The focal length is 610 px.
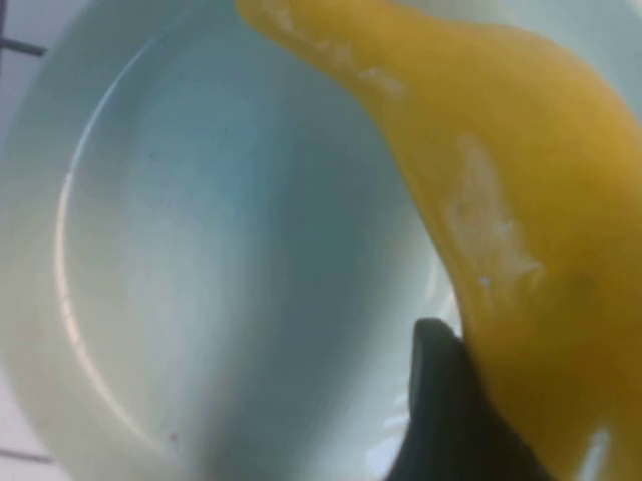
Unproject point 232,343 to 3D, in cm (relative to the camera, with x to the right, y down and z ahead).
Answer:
(-2.7, 2.8, 18.8)

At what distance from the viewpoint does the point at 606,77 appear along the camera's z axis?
0.533 feet

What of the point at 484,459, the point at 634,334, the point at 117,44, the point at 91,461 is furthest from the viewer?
the point at 91,461

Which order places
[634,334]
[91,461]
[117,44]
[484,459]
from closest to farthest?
[484,459]
[634,334]
[117,44]
[91,461]

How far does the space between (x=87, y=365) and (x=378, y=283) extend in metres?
0.091

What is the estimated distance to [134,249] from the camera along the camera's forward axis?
177 millimetres

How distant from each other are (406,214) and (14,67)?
4.50 inches

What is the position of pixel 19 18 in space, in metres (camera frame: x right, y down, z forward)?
(-0.078, -0.061, 0.160)

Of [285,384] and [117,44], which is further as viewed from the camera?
[285,384]

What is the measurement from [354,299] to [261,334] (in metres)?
0.031

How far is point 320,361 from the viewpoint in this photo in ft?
0.629

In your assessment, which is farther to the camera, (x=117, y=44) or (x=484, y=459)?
(x=117, y=44)

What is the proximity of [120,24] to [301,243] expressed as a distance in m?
0.075

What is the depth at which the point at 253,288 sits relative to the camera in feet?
0.601

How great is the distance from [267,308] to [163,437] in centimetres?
5.4

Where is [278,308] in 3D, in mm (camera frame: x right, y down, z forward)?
(-12, 17, 186)

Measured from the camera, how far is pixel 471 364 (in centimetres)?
9.5

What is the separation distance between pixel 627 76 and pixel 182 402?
0.520 feet

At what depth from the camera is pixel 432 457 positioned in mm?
69

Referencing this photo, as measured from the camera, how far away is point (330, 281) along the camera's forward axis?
18.5 cm

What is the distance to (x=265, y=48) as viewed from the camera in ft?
0.538

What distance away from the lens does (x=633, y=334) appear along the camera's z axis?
0.122 metres

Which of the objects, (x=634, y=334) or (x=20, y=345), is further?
(x=20, y=345)
